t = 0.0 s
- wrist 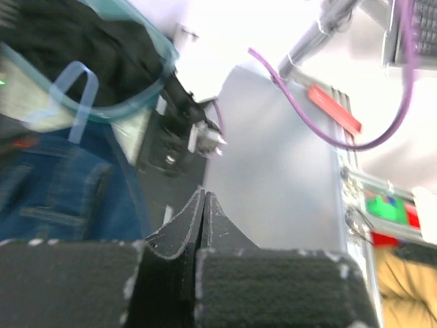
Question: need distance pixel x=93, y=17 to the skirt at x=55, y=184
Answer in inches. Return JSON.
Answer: {"value_in": 15.1}

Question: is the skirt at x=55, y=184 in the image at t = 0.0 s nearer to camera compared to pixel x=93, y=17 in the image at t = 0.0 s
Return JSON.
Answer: {"value": true}

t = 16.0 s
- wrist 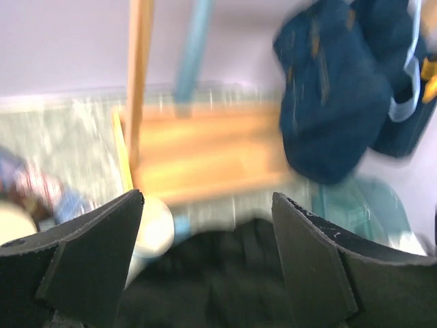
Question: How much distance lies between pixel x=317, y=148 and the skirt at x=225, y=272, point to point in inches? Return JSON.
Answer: {"value_in": 10.9}

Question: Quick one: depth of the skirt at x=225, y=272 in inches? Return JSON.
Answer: {"value_in": 18.6}

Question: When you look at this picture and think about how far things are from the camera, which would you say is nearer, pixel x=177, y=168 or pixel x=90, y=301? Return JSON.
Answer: {"value": "pixel x=90, y=301"}

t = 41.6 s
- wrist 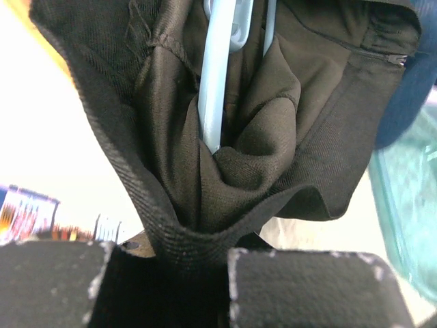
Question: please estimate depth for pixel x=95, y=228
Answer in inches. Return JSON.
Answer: {"value_in": 20.7}

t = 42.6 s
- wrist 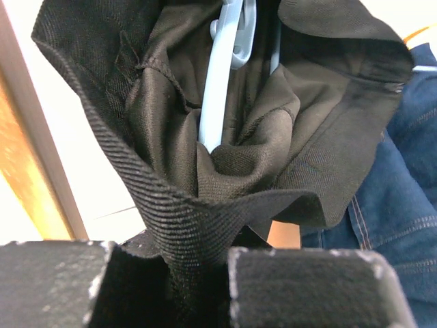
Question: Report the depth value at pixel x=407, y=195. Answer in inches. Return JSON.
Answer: {"value_in": 11.2}

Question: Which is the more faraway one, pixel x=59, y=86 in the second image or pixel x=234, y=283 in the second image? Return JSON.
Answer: {"value": "pixel x=59, y=86 in the second image"}

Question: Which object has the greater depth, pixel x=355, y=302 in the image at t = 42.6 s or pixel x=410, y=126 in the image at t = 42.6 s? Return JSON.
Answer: {"value": "pixel x=410, y=126 in the image at t = 42.6 s"}

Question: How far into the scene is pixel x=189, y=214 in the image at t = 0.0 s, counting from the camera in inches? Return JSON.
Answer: {"value_in": 4.1}

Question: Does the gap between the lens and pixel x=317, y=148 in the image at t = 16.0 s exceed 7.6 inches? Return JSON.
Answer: {"value": true}

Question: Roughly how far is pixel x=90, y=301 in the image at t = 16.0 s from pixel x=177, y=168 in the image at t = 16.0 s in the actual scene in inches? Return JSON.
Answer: {"value_in": 21.4}

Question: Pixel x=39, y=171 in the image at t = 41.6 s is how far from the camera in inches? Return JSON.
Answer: {"value_in": 22.8}

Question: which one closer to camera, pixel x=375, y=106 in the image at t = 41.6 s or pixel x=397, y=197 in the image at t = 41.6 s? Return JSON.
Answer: {"value": "pixel x=375, y=106 in the image at t = 41.6 s"}

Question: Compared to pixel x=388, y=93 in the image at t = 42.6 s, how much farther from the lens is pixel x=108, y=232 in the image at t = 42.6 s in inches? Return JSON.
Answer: {"value_in": 14.0}

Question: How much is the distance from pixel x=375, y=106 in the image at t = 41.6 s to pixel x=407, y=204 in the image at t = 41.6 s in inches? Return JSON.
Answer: {"value_in": 17.4}

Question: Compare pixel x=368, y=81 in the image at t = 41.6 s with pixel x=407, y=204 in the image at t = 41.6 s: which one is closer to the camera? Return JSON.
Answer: {"value": "pixel x=368, y=81 in the image at t = 41.6 s"}

